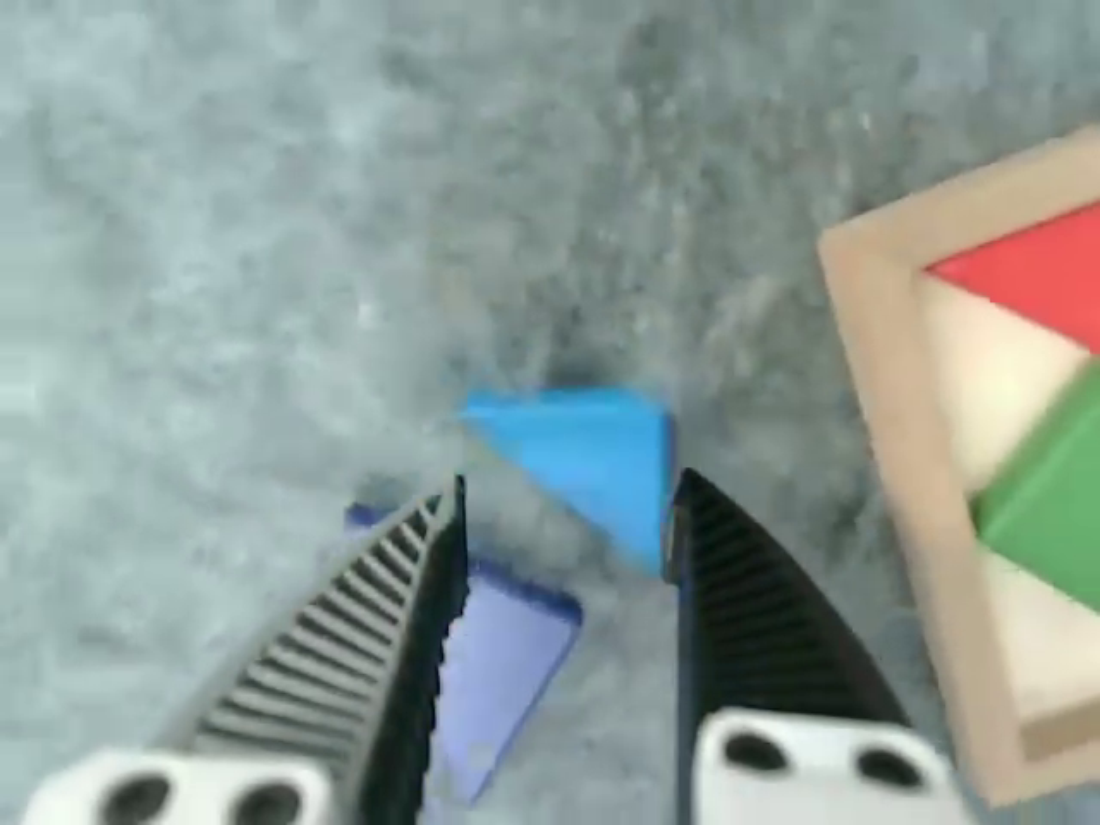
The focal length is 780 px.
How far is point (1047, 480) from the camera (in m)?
0.12
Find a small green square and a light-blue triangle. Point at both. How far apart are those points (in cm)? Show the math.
Small green square: at (1037, 516), depth ≈ 12.6 cm
Light-blue triangle: at (593, 447), depth ≈ 11.8 cm
Gap across the image ≈ 7.3 cm
Depth gap = 12.6 − 11.8 = 0.8 cm
Total distance = √(gap across the image² + depth gap²) = √(7.3² + 0.8²) = 7.3 cm
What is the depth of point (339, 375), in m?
0.12
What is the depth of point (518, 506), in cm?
13.0
